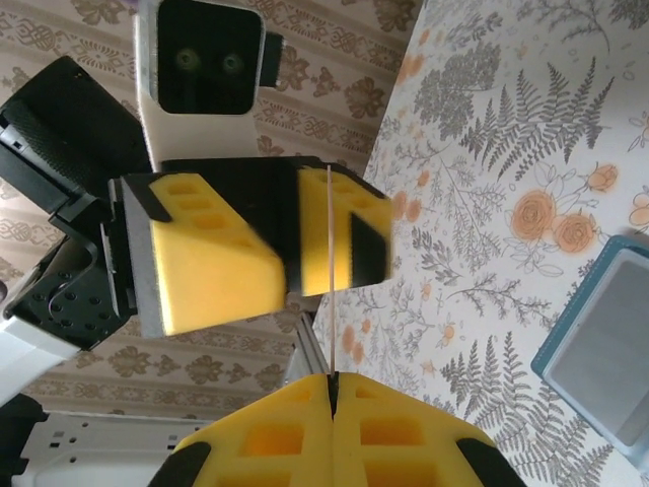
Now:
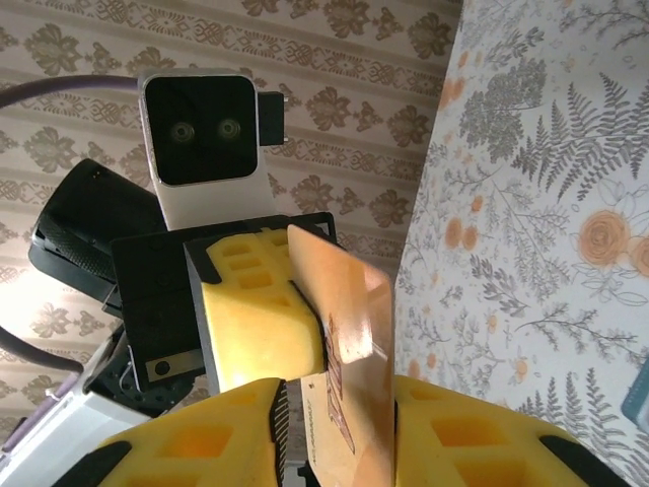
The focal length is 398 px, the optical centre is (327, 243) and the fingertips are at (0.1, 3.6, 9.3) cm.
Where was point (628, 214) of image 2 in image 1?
[556, 195]
